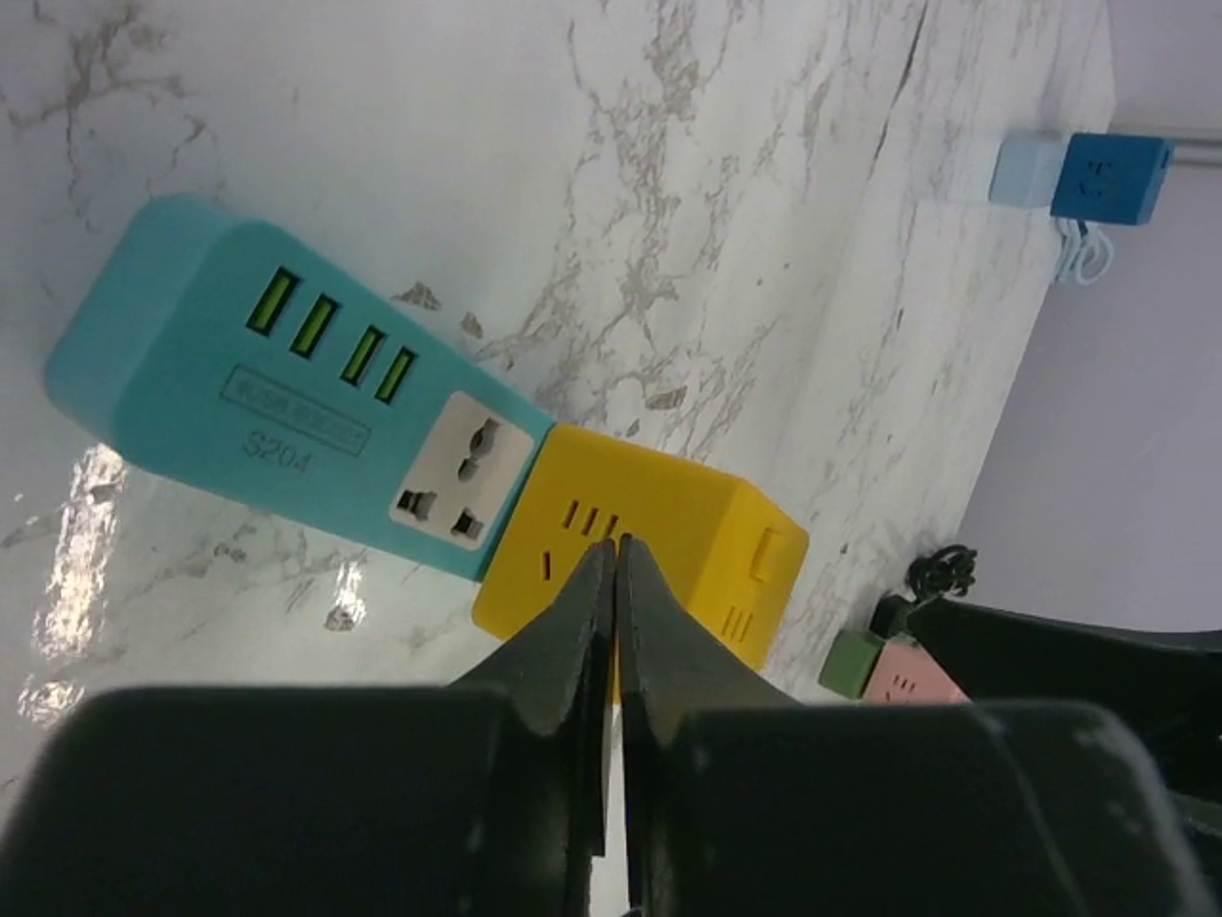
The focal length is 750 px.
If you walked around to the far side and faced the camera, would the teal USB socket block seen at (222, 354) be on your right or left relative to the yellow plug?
right
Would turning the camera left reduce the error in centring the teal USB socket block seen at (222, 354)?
yes
